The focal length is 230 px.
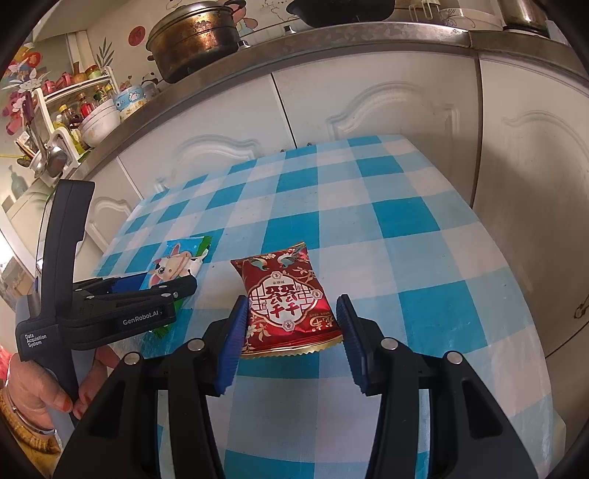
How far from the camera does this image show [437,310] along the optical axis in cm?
12.7

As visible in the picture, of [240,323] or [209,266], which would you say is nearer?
[240,323]

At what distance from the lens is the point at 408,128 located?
35.7 centimetres

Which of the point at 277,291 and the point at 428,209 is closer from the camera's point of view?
the point at 277,291

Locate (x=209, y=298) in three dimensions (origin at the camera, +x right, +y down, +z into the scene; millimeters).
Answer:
(-78, 49, 190)

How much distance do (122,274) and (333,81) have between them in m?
0.460

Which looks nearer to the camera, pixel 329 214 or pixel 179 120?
pixel 329 214

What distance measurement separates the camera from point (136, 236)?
0.338m

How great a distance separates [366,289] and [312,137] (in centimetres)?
33.0

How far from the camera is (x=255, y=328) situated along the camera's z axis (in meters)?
0.108

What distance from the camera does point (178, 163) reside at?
0.427m

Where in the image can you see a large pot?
[195, 37]

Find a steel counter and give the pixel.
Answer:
[331,41]

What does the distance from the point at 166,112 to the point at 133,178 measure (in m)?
0.215

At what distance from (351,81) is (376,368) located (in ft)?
1.343

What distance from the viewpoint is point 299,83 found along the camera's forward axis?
319mm

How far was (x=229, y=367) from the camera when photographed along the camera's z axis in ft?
0.243

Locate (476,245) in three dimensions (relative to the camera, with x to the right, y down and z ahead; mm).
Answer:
(155, 1, 150)

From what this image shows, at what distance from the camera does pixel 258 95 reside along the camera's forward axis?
334 mm

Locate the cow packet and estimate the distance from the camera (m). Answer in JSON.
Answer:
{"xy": [177, 264], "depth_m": 0.216}
